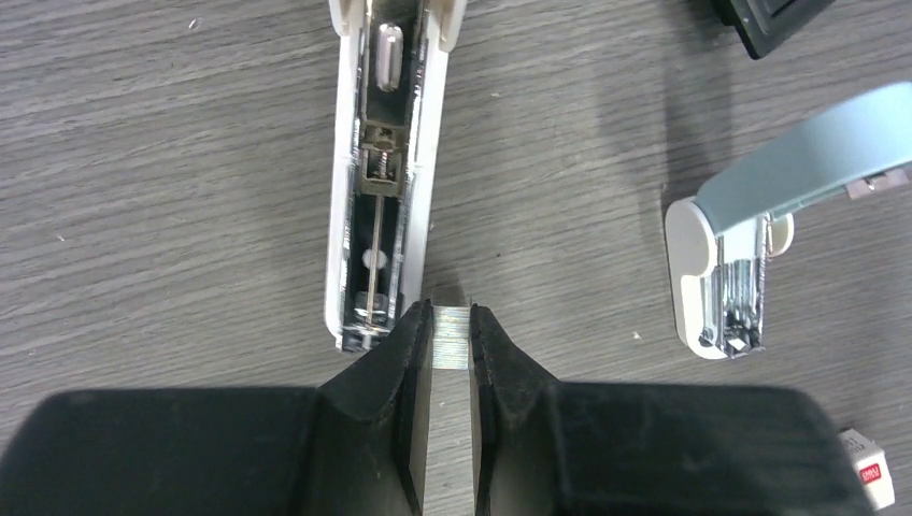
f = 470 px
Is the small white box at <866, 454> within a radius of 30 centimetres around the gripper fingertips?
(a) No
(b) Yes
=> b
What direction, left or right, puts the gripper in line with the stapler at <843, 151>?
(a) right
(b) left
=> a
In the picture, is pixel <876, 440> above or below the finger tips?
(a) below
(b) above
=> a
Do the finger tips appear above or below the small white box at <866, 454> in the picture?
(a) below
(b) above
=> b
